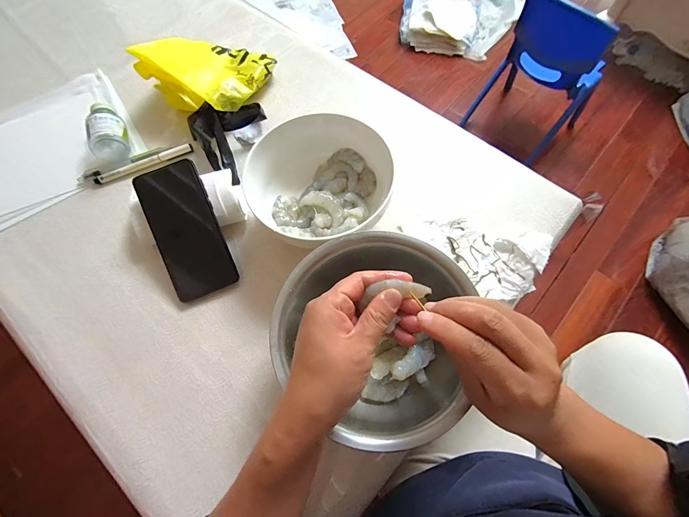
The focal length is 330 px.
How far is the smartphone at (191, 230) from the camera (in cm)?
41.1
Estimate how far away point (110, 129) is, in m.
0.465
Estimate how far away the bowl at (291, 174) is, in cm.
42.0
